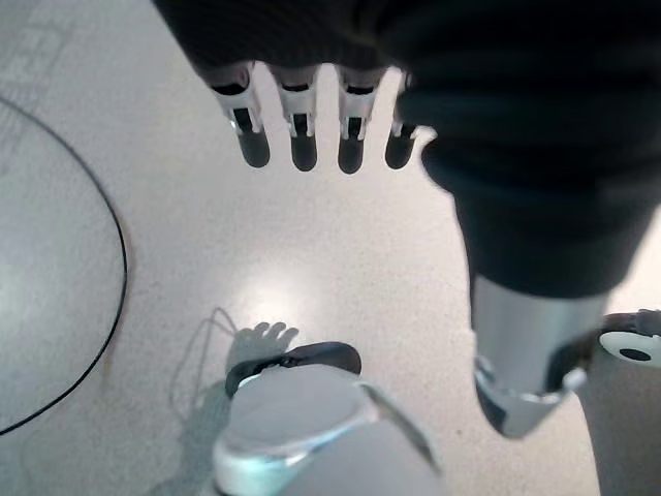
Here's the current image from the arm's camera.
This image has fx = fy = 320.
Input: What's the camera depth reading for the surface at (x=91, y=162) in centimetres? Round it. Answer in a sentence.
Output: The depth of the surface at (x=91, y=162) is 51 cm.
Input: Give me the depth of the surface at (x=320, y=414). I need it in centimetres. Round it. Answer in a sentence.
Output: Seen from the camera, the surface at (x=320, y=414) lies at a depth of 22 cm.
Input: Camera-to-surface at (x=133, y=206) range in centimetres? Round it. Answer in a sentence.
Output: The z-distance from the camera to the surface at (x=133, y=206) is 51 cm.
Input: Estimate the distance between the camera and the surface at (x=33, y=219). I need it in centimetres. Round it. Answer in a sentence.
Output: Seen from the camera, the surface at (x=33, y=219) lies at a depth of 47 cm.
